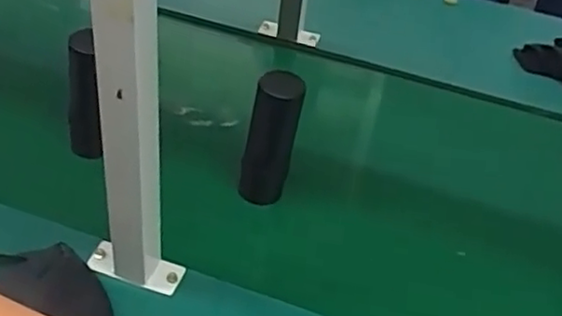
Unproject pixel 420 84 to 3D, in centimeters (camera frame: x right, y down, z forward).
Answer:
(22.5, -11.9, 106.7)

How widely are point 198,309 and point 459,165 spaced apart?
57.6 centimetres

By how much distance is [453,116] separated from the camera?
1.074m

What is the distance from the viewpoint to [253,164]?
2.522 ft

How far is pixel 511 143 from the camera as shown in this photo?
1054 mm

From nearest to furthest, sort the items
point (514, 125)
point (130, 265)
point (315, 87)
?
point (130, 265), point (514, 125), point (315, 87)

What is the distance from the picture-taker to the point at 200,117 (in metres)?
0.932

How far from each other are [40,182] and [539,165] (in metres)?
0.764

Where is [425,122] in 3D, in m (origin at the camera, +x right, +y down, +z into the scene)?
(0.237, -0.058, 1.091)

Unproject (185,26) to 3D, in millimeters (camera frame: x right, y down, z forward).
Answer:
(-169, -234, 1171)

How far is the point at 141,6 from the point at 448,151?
0.736 meters

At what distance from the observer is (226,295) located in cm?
69.6

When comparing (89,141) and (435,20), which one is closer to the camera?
(89,141)

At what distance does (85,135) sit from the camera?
809mm

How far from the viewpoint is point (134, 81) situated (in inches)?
20.44

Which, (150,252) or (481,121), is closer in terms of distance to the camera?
(150,252)

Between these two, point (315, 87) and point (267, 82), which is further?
point (315, 87)

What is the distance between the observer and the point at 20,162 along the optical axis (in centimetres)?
97.1

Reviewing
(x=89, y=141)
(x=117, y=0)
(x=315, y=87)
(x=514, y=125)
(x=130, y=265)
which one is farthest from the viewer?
(x=315, y=87)

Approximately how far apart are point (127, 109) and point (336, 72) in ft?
2.034

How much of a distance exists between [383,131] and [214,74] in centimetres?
30.3

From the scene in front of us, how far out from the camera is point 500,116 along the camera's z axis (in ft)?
3.435

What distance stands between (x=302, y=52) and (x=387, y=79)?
15.0 cm
